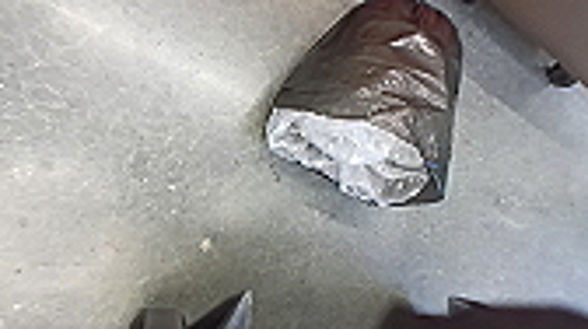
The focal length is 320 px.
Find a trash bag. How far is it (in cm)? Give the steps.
Location: (376, 89)
Endpoints: (282, 89), (452, 110)
Span in pixels = √((452 - 282)² + (110 - 89)²) = 171 px
Physical span ≈ 25.7 cm
Depth = focal length × physical span / span in pixels = 320 × 25.7 / 171 = 48.1 cm
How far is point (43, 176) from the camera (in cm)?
46.2
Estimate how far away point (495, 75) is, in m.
0.900
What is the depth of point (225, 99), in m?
0.574
